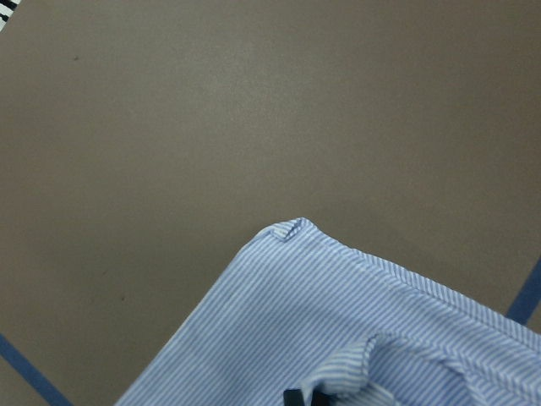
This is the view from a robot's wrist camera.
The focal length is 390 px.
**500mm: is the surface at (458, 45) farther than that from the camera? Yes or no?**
No.

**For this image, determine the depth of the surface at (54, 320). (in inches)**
It's roughly 9.8in from the lens.

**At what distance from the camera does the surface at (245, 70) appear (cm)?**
I'd say 25.3cm.

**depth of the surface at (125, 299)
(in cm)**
Around 24.0cm.

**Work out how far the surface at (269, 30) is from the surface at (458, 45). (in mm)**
I'd say 115mm.

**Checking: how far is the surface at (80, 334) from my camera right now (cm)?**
Depth: 24.3cm.

